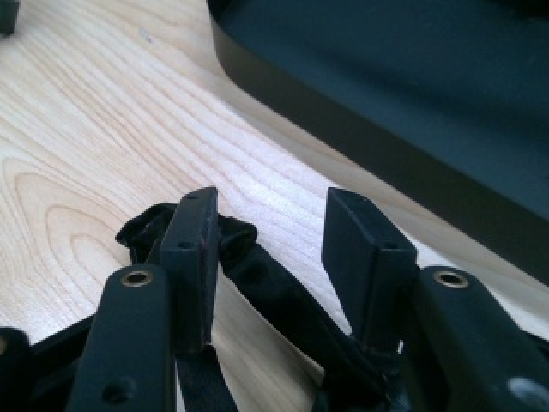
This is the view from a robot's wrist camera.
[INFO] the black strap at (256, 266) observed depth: 12 centimetres
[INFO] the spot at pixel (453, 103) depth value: 18 centimetres
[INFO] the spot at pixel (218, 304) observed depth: 14 centimetres
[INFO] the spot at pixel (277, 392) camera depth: 12 centimetres
